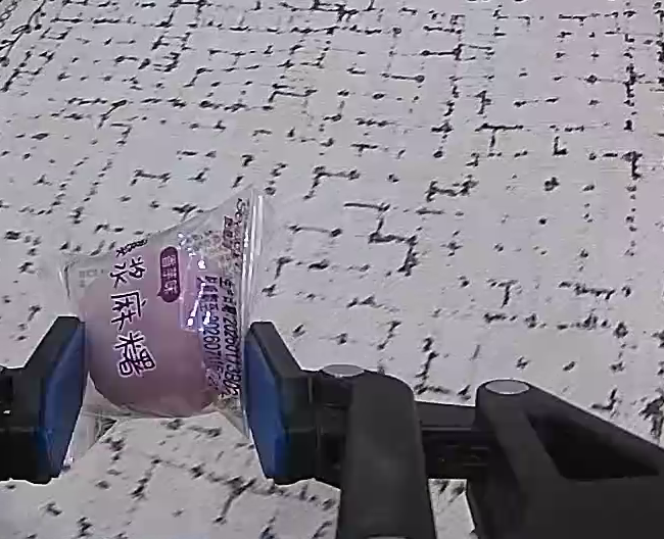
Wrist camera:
**Please determine how far apart the white cover seen at <503, 113> and the surface at <197, 9> are.**
241 millimeters

**I'd like to know which is nearer the camera: the white cover seen at <503, 113> or the surface at <58, 77>.**
the white cover seen at <503, 113>

**How much more remote from the camera is the surface at <296, 258> than the surface at <73, 354>?**
270 millimeters

**What's the distance from my viewpoint to the surface at <334, 298>?**
372 millimeters

